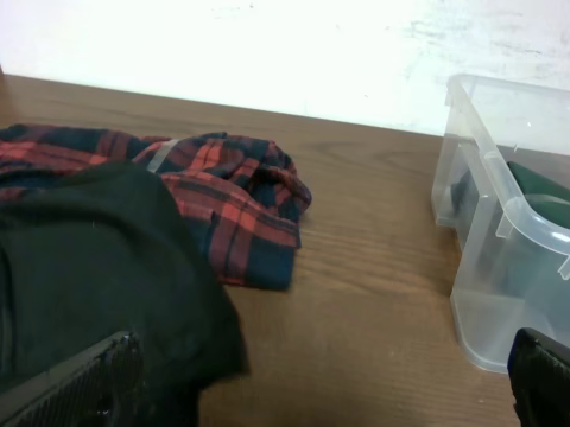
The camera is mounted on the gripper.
- Is the spot at (x=377, y=129) less than 40 cm out from the lens?
Options: Yes | No
- No
- Is the spot at (x=276, y=34) less than 31 cm out from the lens?
Options: Yes | No
- No
- Is the spot at (x=318, y=136) less than 30 cm out from the lens?
Options: No | Yes
- No
- Is the spot at (x=120, y=310) less than 50 cm out from the lens?
Options: No | Yes
- Yes
- Is the spot at (x=124, y=94) less than 80 cm out from the lens?
Options: Yes | No
- Yes
